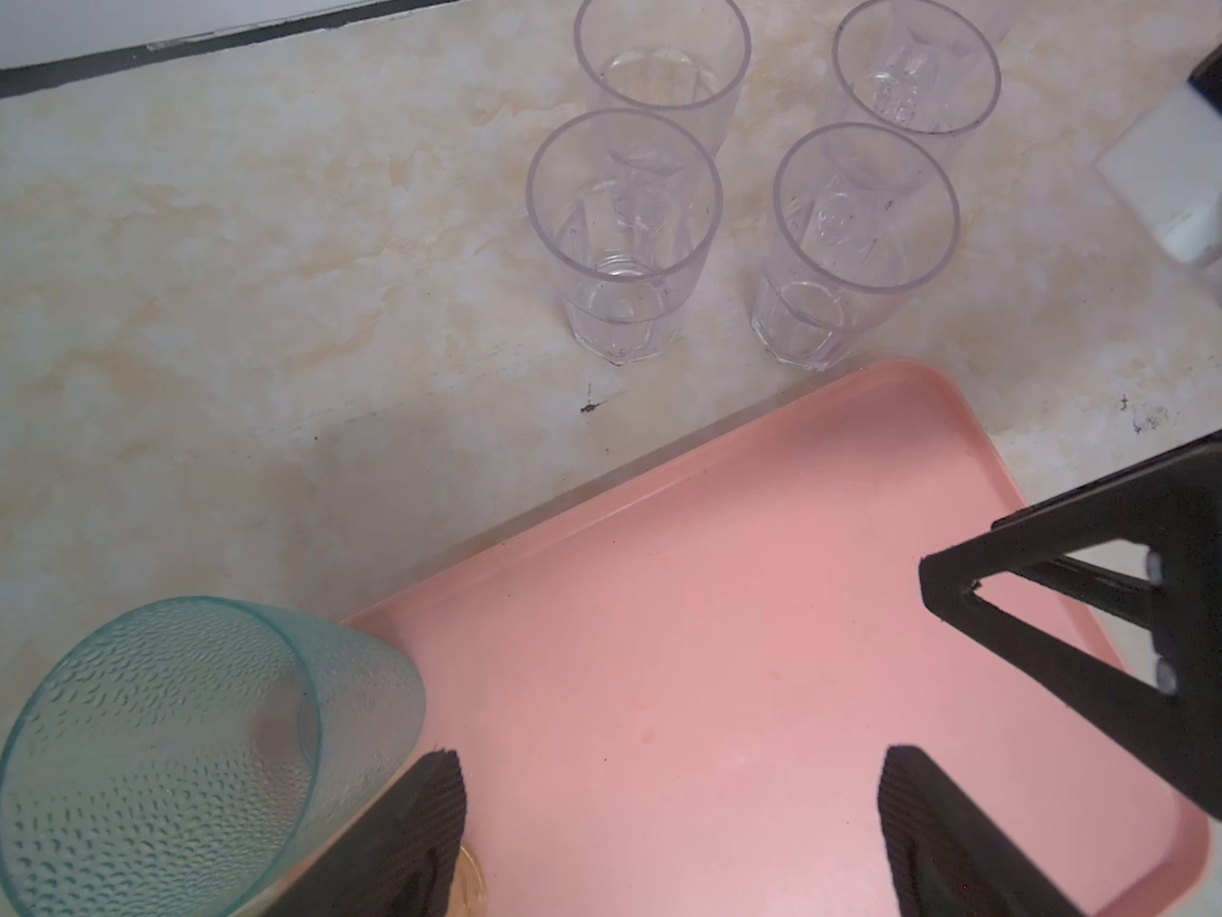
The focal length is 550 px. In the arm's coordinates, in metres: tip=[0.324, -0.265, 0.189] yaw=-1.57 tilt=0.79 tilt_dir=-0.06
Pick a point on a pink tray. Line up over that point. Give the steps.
Pink tray: at (683, 659)
Where the gripper would land: (639, 710)
Gap right in the picture ≈ 0.021 m
Gap up in the picture ≈ 0.021 m
Picture right, in the arm's axes = (cos(yaw), sin(yaw)) = (cos(-1.57), sin(-1.57)) = (0.001, -1.000)
Picture up, in the arm's axes = (-sin(yaw), cos(yaw)) = (1.000, 0.001)
Move = gap right · picture right + gap up · picture up = 0.021 · (0.001, -1.000) + 0.021 · (1.000, 0.001) = (0.021, -0.021) m
Goal = tip + move = (0.324, -0.265) + (0.021, -0.021) = (0.345, -0.286) m
Length of the move = √(0.021² + (-0.021)²) = 0.030 m
Lined up before moving (within 0.02 m)? 0.030 ≥ 0.02, so no
